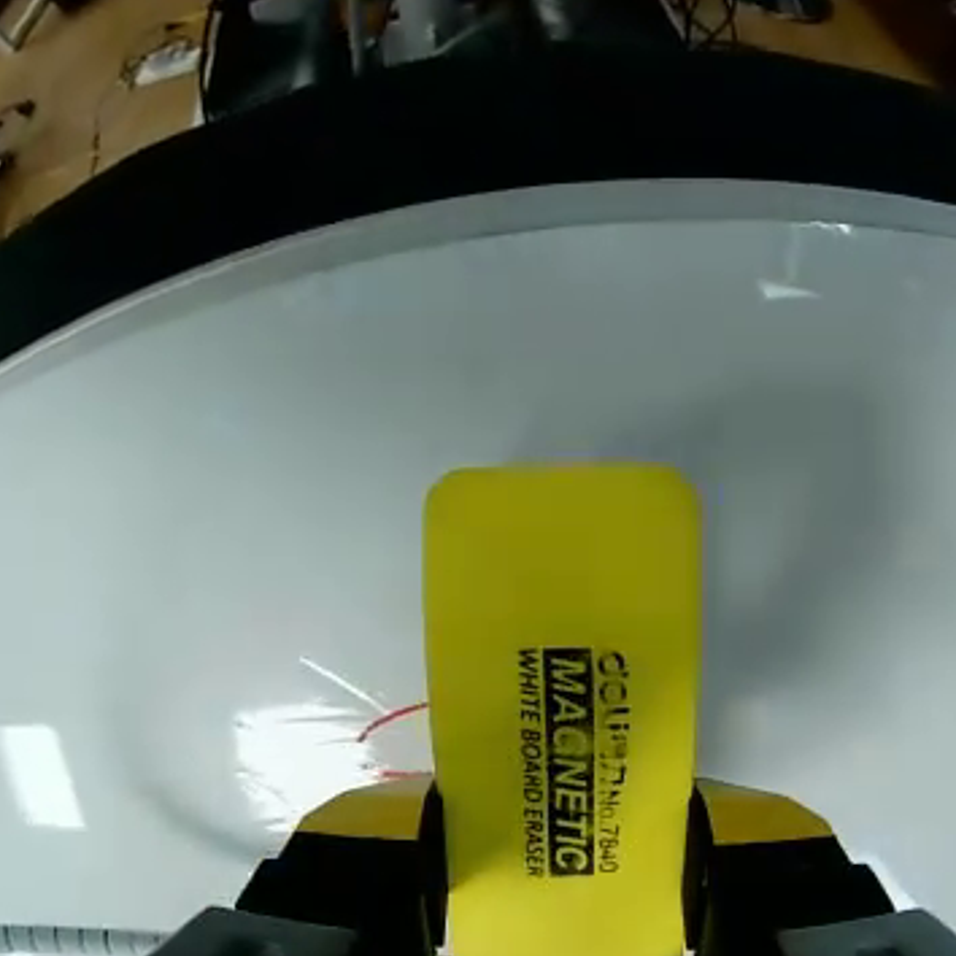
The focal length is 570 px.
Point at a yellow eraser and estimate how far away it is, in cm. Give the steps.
Pixel: (560, 568)
Edge pixels: (430, 726), (692, 726)
Apparent span = 692 - 430 = 262 px
Physical span: about 4.4 cm
Distance from the camera = focal length * physical span / apparent span = 570 * 4.4 / 262 = 9.6 cm
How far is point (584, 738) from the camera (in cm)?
8.9
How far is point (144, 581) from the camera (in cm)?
14.2
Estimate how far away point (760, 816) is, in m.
0.082
